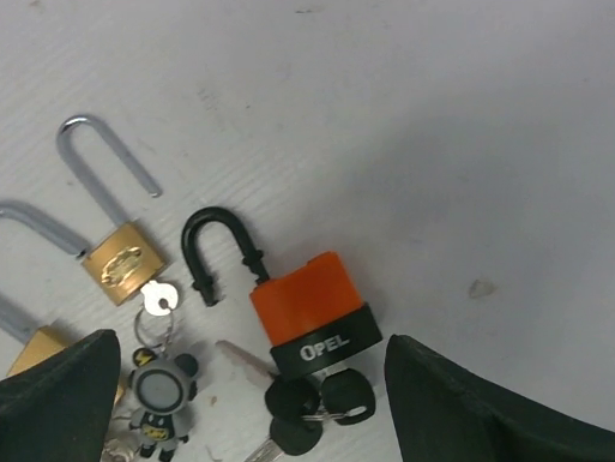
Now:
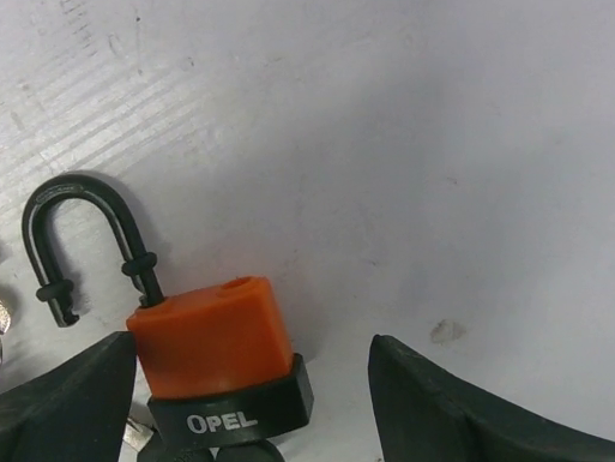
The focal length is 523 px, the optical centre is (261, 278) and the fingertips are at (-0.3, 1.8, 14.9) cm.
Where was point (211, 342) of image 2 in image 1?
[303, 297]
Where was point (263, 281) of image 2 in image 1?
[334, 254]
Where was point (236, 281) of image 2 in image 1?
[317, 256]
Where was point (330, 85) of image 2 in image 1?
[368, 128]
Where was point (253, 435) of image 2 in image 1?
[346, 352]
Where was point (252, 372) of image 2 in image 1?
[335, 310]
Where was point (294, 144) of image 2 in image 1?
[350, 167]
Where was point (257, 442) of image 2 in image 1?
[348, 359]
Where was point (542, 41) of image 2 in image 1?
[508, 78]
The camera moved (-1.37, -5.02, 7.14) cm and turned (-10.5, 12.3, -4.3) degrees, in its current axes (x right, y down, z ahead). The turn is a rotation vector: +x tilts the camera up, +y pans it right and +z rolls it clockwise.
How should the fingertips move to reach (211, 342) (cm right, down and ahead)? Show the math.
Match in image 1: (303, 297)
Lens distortion: small
Corrected for the turn = (303, 297) rotated by (10.5, -12.3, 4.3) degrees = (192, 199)
Disparity in y = 199 - 342 = -143 px
Pixels from centre = 199 - 278 = -79 px
Depth = (focal length * move down - pixels from centre * move ahead) / disparity = (523 * (-5.02) - (-79) * 7.14) / (-143) = (-2625.46 - (-564.06)) / (-143) = -2061.4 / (-143) = 14.4 cm
Right of the camera = (x - centre x) * depth / focal length = (211 - 261) * 14.4 / 523 = -1.4 cm
Down from the camera = (y - centre y) * depth / focal length = (342 - 278) * 14.4 / 523 = 1.8 cm
From the fingertips = (right, down, depth) - fingertips = (-1.4, 1.8, 14.4) - (-0.3, 1.8, 14.9) = (-1.1, 0.0, -0.5) cm
Would the fingertips close on that exact spot? yes
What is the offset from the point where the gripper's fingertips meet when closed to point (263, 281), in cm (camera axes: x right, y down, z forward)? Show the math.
Match in image 1: (334, 254)
Lens distortion: small
Corrected for the turn = (334, 254) rotated by (10.5, -12.3, 4.3) degrees = (227, 158)
Disparity in y = 158 - 281 = -123 px
Pixels from centre = 158 - 278 = -120 px
Depth = (focal length * move down - pixels from centre * move ahead) / disparity = (523 * (-5.02) - (-120) * 7.14) / (-123) = (-2625.46 - (-856.8)) / (-123) = -1768.66 / (-123) = 14.4 cm
Right of the camera = (x - centre x) * depth / focal length = (263 - 261) * 14.4 / 523 = 0.1 cm
Down from the camera = (y - centre y) * depth / focal length = (281 - 278) * 14.4 / 523 = 0.1 cm
From the fingertips = (right, down, depth) - fingertips = (0.1, 0.1, 14.4) - (-0.3, 1.8, 14.9) = (0.4, -1.7, -0.5) cm
Would the fingertips close on that exact spot? maybe
